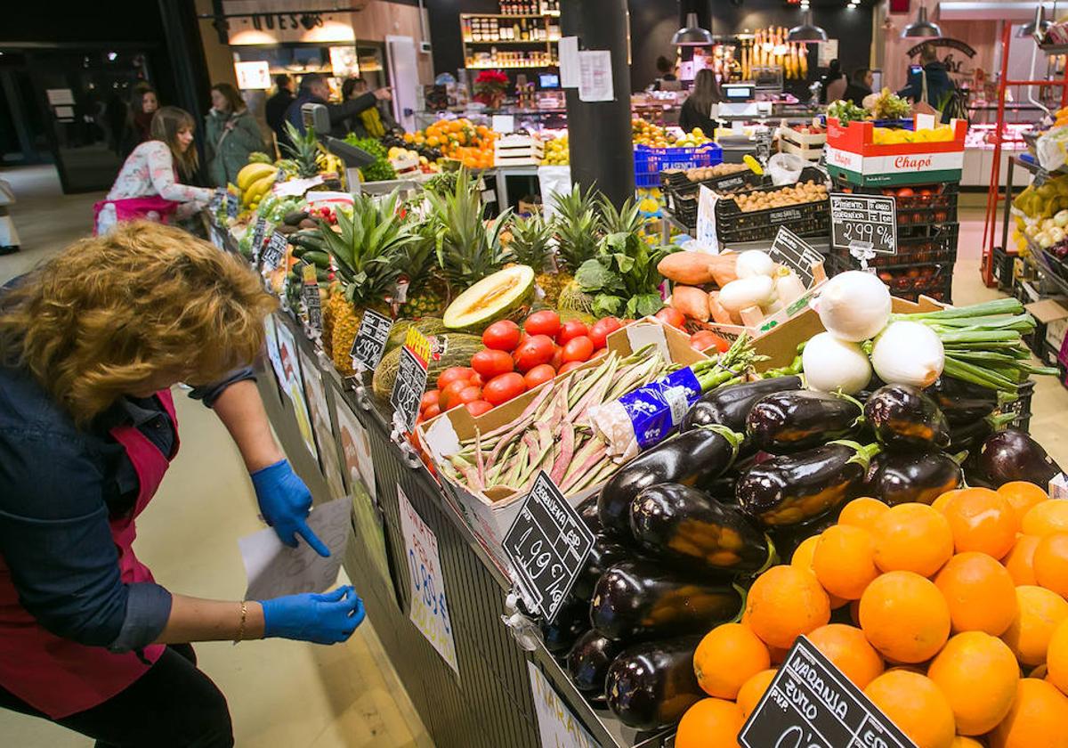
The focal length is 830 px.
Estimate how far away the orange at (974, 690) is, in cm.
84.0
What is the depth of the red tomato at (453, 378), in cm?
213.0
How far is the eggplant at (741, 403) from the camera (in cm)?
140.8
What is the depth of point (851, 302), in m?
1.372
